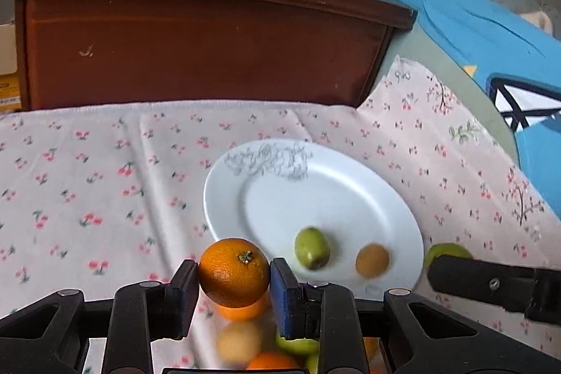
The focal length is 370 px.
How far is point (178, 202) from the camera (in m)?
0.308
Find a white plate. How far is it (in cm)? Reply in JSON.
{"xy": [336, 182], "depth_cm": 37.1}
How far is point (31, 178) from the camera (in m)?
0.289
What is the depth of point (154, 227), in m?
0.284
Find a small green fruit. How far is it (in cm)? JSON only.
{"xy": [312, 254], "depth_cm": 26.5}
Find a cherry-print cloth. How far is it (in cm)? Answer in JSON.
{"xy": [36, 193], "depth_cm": 28.0}
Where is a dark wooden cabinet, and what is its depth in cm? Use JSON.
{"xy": [197, 47], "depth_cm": 37.5}
